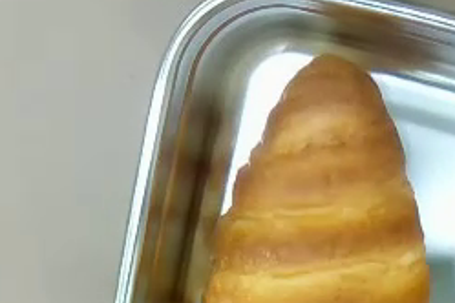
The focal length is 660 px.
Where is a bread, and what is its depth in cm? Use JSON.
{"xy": [317, 285], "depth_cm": 17.4}
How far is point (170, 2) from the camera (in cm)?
20.5
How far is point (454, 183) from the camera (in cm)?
20.7
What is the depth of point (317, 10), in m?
0.161
